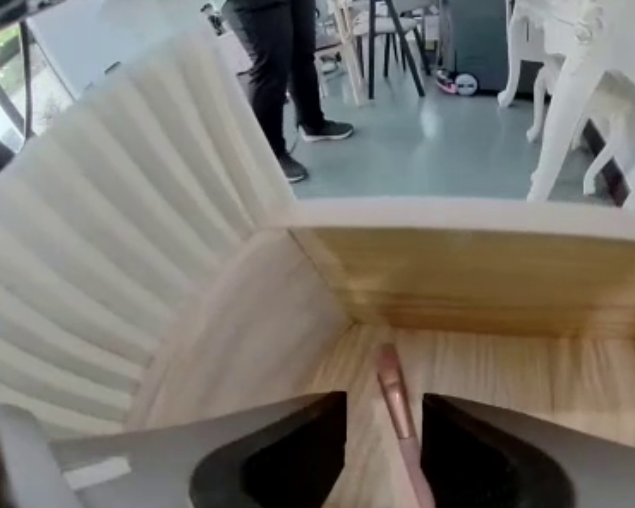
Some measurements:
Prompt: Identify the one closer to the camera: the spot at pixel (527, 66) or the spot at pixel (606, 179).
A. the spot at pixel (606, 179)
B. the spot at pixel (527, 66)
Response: A

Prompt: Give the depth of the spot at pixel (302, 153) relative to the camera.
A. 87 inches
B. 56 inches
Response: B

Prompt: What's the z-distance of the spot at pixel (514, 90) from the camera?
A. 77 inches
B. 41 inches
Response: B

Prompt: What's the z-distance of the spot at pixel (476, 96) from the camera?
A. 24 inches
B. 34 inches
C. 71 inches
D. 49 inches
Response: D

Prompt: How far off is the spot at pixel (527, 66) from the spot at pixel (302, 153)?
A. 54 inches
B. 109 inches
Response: A

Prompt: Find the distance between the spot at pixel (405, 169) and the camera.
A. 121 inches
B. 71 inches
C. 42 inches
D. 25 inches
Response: C

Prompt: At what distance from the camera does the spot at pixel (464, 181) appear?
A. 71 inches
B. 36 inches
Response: B

